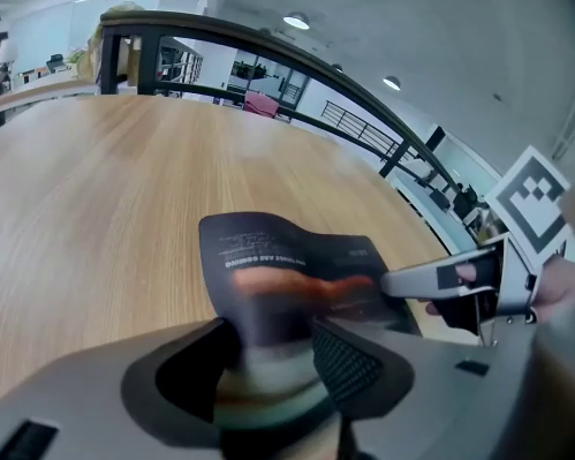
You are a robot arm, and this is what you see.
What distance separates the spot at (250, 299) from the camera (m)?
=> About 0.107 m from the camera.
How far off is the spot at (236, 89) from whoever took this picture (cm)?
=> It's about 484.1 cm away.
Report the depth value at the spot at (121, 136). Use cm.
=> Around 16.8 cm.
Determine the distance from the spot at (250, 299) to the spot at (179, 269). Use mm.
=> About 55 mm.
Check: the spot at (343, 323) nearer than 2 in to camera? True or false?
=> false
